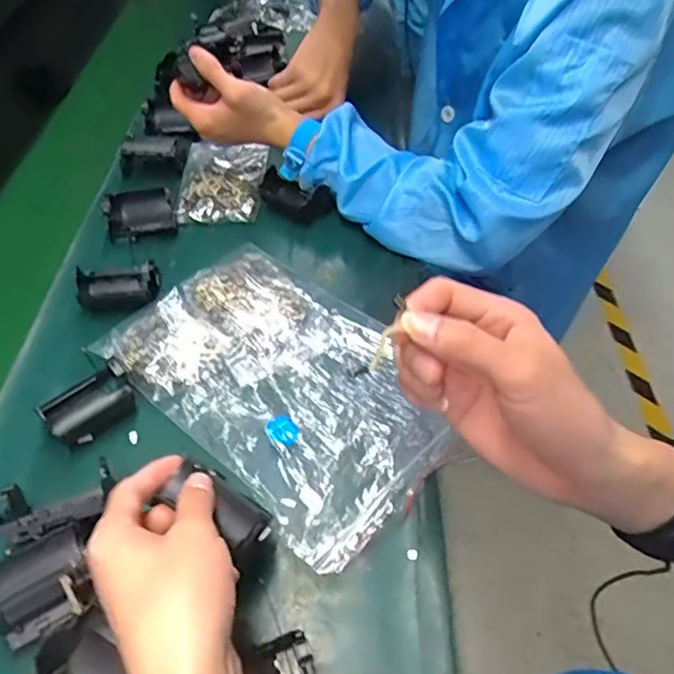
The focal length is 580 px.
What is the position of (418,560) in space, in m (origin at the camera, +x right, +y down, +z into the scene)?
(0.055, 0.150, 0.393)

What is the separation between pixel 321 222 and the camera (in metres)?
0.606

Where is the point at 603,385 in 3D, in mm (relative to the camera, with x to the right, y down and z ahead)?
(597, 108, 1327)

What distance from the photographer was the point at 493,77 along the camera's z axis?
0.543m

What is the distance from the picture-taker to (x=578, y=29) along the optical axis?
1.528 ft

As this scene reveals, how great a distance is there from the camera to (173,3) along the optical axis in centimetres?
109.6

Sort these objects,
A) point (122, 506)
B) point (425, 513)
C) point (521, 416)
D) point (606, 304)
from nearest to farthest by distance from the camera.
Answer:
point (521, 416)
point (122, 506)
point (425, 513)
point (606, 304)

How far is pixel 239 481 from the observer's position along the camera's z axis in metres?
0.404

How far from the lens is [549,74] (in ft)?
1.613

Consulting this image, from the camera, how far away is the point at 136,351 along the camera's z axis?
0.492m

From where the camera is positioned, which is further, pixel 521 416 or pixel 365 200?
pixel 365 200

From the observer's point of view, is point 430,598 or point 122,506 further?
point 430,598

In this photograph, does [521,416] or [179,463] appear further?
[179,463]

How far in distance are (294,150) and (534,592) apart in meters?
0.875

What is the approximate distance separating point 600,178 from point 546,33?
0.885 feet

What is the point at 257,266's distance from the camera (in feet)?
1.841

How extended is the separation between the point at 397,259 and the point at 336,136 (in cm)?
13.6

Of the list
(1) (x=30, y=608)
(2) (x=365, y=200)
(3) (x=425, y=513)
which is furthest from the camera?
(2) (x=365, y=200)

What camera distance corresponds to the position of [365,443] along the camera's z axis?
433 mm

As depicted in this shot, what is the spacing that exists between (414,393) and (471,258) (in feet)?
0.906

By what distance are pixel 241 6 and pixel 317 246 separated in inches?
21.68

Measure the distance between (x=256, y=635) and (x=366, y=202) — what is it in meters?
0.401

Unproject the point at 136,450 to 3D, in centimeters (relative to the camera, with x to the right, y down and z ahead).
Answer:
(-15.6, 8.8, 45.0)
